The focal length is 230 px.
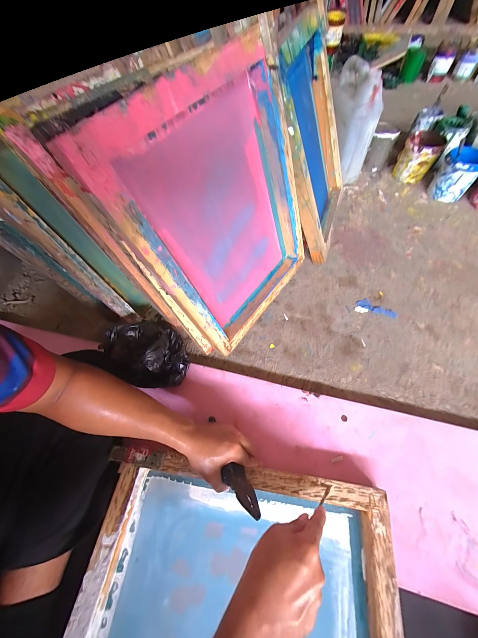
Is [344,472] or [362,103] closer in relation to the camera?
[344,472]

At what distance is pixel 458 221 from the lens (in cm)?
77.1

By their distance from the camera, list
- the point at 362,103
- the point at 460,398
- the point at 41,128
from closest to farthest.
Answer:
the point at 41,128 < the point at 460,398 < the point at 362,103

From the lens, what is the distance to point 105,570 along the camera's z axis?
371 millimetres

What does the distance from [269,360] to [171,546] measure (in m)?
0.394

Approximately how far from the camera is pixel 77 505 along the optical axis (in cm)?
40.0

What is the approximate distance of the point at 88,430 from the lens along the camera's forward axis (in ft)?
1.248

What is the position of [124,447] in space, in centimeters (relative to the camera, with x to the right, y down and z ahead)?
(-22.1, 24.8, 44.7)

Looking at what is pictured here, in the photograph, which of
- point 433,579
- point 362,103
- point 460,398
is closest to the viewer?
point 433,579

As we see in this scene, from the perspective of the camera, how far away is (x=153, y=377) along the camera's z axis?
49.2cm

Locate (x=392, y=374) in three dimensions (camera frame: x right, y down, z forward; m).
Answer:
(0.363, 0.133, 0.550)

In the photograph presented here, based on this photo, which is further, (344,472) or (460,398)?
(460,398)

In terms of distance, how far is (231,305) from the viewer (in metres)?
0.574

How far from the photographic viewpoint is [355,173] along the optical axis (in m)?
0.835

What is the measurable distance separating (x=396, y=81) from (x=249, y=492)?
6.633 ft

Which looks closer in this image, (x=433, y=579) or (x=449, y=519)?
(x=433, y=579)

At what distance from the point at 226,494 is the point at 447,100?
1908 mm

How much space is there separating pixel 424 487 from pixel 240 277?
550 millimetres

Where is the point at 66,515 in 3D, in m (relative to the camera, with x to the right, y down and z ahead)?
(-0.289, 0.330, 0.390)

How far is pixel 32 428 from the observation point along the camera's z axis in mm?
394

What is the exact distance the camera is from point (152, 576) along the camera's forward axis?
1.282ft

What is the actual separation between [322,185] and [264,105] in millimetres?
425

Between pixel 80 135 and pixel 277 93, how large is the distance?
1.134 ft
